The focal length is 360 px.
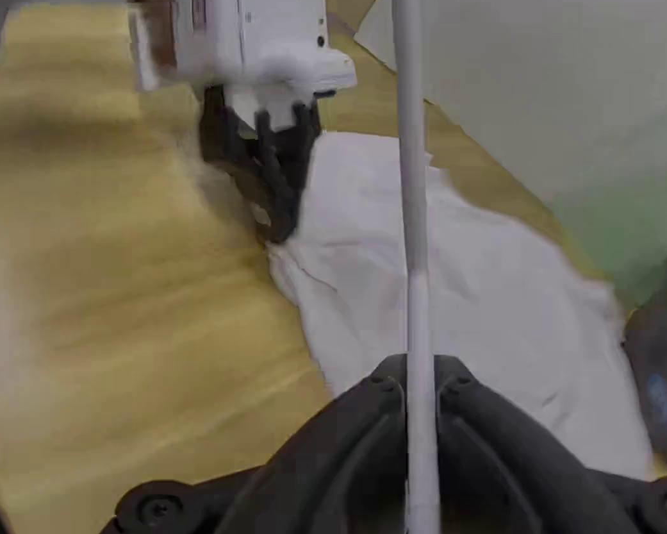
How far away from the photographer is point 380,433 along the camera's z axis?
8.0cm

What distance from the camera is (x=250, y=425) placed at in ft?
0.671

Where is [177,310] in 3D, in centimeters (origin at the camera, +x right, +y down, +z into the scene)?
(-10.3, 3.0, 22.9)

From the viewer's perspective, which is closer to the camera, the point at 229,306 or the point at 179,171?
the point at 229,306

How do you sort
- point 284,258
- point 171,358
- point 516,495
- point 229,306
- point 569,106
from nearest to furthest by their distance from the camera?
point 516,495 < point 171,358 < point 229,306 < point 284,258 < point 569,106

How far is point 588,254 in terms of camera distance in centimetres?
56.5

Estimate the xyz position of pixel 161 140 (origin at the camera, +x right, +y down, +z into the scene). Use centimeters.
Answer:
(-16.7, -10.9, 31.0)

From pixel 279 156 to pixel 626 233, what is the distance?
2.044 ft

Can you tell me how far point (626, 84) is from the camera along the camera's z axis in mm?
427

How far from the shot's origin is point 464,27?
60.2 cm

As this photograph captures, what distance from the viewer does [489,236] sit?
421mm

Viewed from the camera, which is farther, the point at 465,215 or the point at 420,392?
the point at 465,215

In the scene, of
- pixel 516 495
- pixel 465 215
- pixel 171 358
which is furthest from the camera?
pixel 465 215

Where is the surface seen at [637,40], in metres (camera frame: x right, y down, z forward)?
(0.508, -0.381, 0.383)

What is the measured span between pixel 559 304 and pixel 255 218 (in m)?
0.358

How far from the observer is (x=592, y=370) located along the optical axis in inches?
12.91

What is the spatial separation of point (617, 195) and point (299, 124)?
0.591 meters

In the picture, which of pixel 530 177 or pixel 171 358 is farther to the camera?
pixel 530 177

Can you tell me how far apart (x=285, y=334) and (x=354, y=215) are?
5.68 inches

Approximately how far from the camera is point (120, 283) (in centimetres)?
22.0

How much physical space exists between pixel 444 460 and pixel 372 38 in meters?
0.902

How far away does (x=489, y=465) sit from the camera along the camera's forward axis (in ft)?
0.210

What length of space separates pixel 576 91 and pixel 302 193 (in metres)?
0.568
